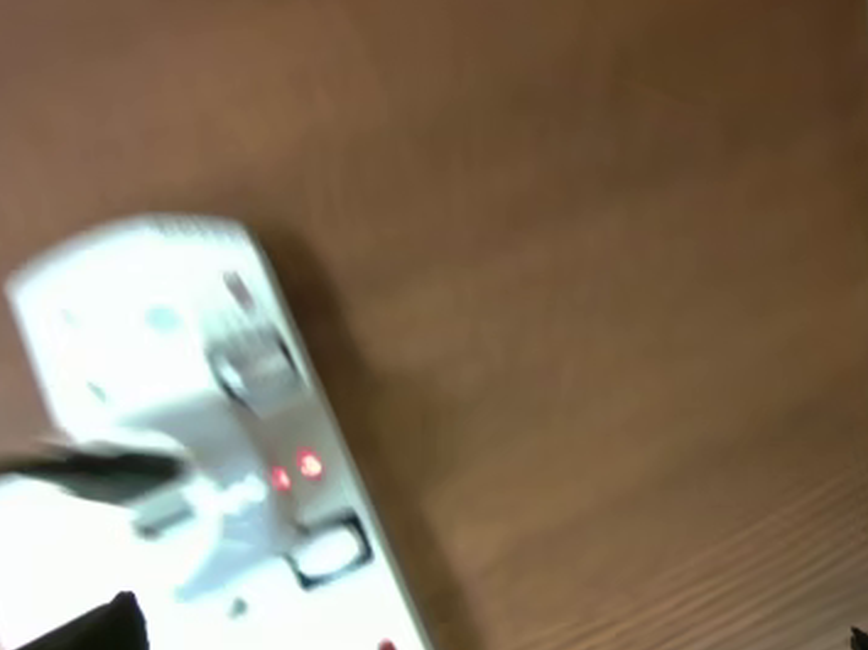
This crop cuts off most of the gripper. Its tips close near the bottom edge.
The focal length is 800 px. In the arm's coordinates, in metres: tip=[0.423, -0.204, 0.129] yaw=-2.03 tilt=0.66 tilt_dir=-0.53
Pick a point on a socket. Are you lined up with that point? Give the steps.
Socket: at (280, 592)
Spot straight below the gripper: (505, 586)
Offset right in the image ≈ -0.059 m
Offset up in the image ≈ 0.000 m
Image right, in the arm's axes = (cos(yaw), sin(yaw)) = (cos(-2.03), sin(-2.03)) = (-0.443, -0.896)
Image up, in the arm's axes = (-sin(yaw), cos(yaw)) = (0.896, -0.443)
Move = offset right × image right + offset up × image up = -0.059 × (-0.443, -0.896) + 0.000 × (0.896, -0.443) = (0.026, 0.053) m
Goal = tip + move = (0.423, -0.204) + (0.026, 0.053) = (0.449, -0.151) m
Distance to move = √(0.026² + 0.053²) = 0.059 m
Lined up (within 0.02 m)? 0.059 ≥ 0.02, so no
